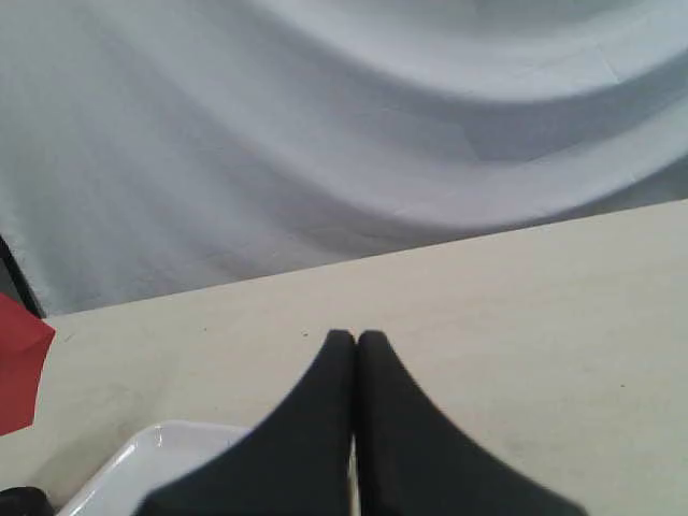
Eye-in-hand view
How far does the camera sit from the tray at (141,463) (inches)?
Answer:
16.8 inches
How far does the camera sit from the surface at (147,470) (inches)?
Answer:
16.5 inches
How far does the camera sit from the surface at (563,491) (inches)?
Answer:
13.2 inches
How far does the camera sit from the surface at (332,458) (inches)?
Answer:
2.7 inches
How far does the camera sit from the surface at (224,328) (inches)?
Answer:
23.7 inches
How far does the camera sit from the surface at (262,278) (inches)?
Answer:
27.7 inches
